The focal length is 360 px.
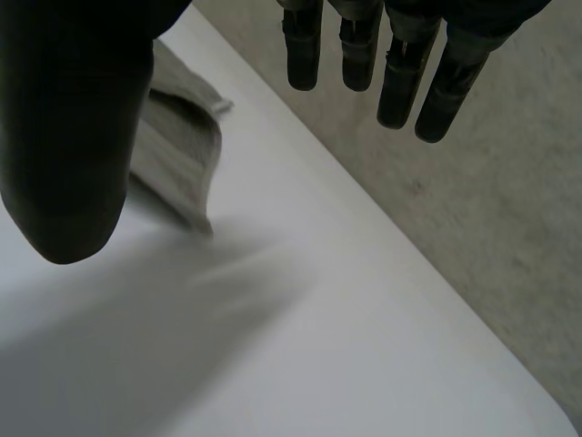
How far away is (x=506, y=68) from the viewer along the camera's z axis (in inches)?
21.54

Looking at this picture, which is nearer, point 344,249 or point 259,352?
point 259,352

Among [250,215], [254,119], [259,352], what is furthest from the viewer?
[254,119]

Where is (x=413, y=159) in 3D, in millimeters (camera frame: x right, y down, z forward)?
(221, -98, 631)

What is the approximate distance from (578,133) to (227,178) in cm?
50.8

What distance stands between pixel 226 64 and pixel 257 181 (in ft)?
1.024

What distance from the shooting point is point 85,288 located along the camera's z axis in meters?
0.259

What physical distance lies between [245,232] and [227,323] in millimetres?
115

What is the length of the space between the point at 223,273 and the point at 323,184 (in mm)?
285

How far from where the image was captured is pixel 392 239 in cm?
60.3

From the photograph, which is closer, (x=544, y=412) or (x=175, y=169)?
(x=175, y=169)

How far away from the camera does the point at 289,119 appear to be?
674mm

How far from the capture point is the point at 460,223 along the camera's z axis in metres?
0.609

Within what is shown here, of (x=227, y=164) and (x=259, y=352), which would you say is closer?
(x=259, y=352)

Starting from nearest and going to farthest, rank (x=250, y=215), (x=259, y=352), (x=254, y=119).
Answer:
(x=259, y=352) → (x=250, y=215) → (x=254, y=119)

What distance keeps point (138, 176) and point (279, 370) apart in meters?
0.222

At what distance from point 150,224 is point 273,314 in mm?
143

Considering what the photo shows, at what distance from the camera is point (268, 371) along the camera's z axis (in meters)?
0.295

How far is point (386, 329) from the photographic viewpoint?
426mm

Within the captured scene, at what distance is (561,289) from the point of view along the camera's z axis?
0.551 meters

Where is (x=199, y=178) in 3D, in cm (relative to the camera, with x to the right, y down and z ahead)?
(-9.8, -4.1, 39.8)

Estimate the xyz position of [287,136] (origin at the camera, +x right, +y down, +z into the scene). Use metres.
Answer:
(0.000, -0.136, 0.614)

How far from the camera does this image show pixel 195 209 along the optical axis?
360 millimetres
